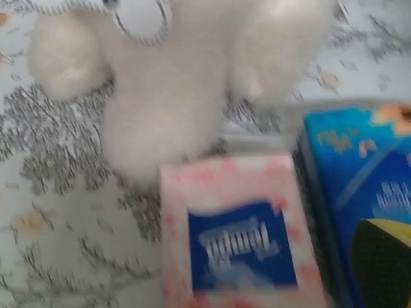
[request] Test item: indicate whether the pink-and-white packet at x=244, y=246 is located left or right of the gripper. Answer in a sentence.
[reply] Horizontally, the pink-and-white packet at x=244, y=246 is offset from the gripper to the right.
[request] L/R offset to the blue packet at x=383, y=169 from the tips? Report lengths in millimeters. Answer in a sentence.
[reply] The lateral shift required before the jaws line up with the blue packet at x=383, y=169 is 77 mm right.
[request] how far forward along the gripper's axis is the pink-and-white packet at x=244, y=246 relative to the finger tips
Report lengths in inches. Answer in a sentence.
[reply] In the pointing direction, the distance still to close between the jaws and the pink-and-white packet at x=244, y=246 is 0.8 in.
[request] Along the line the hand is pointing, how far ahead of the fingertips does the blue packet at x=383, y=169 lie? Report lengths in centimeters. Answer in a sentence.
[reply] For the fingertips to be even with the blue packet at x=383, y=169, the arm must advance 3.9 cm.
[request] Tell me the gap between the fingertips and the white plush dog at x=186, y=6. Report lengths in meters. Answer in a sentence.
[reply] The white plush dog at x=186, y=6 sits 0.073 m from the gripper's fingertips.
